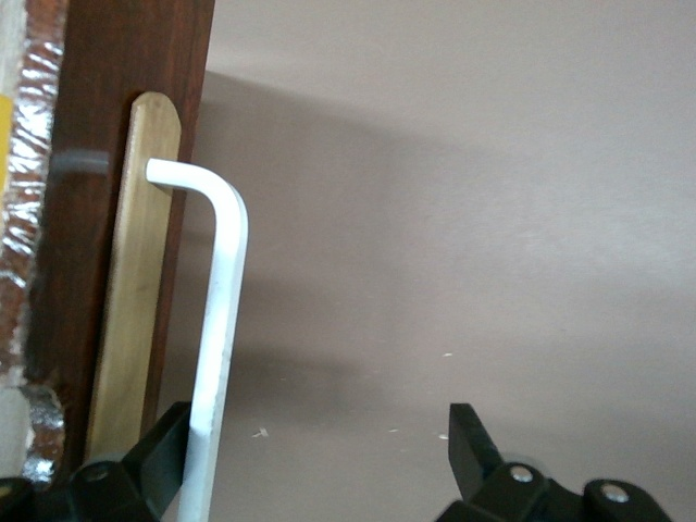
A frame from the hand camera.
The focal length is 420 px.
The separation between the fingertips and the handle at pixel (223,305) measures 6.7 cm.
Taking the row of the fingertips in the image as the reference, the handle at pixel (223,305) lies above it.
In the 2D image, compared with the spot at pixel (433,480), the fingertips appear higher.
